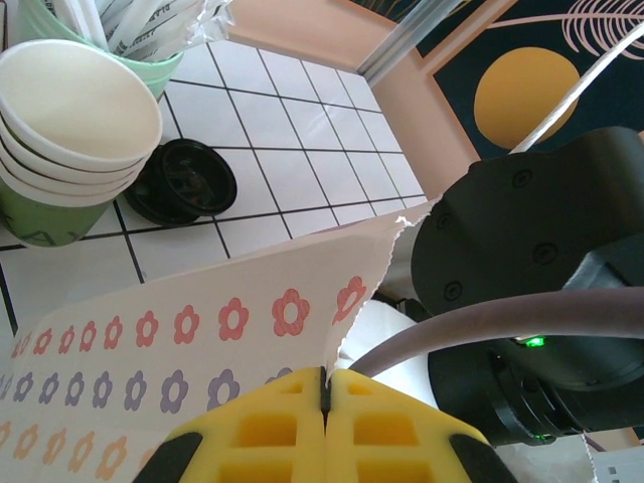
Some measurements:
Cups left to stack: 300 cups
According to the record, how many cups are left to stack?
300 cups
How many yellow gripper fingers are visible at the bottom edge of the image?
Two
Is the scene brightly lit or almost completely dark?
Brightly lit
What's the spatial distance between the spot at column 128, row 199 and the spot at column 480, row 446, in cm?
39.1
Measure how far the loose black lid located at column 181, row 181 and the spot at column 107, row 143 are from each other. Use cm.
12.2
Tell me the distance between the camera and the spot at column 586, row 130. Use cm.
67.0
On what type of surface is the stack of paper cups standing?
A white tiled surface
